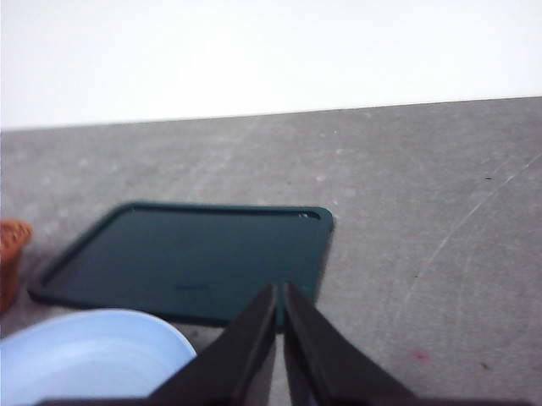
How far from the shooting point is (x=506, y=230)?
34.3 cm

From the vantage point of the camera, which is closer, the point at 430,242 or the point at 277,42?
the point at 430,242

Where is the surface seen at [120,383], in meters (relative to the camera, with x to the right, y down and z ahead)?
(-0.107, 0.124, 0.262)

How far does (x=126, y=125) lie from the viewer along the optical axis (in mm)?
797

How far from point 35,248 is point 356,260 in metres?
0.343

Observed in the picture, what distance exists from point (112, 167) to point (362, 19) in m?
0.468

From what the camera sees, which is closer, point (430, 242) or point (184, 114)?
point (430, 242)

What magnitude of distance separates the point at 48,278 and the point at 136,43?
0.525 m

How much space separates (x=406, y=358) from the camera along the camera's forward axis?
0.808 ft

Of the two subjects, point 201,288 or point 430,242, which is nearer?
point 201,288

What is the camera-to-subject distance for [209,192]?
48.0 centimetres

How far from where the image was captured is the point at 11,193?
1.853 feet

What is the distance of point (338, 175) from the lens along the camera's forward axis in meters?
0.477

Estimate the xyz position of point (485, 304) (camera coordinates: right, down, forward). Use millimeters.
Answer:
(148, 74, 275)

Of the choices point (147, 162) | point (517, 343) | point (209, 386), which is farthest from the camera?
point (147, 162)

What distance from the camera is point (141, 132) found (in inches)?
29.26

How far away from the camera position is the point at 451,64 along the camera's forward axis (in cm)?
63.7

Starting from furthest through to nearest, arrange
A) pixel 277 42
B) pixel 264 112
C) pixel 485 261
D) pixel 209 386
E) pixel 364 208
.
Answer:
pixel 264 112, pixel 277 42, pixel 364 208, pixel 485 261, pixel 209 386

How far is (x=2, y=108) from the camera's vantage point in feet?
2.833

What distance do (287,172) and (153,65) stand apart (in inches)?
16.32

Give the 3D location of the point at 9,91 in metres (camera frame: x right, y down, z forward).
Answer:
(-0.587, -0.241, 0.838)

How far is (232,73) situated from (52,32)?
0.367 m

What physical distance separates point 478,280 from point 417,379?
4.15 inches
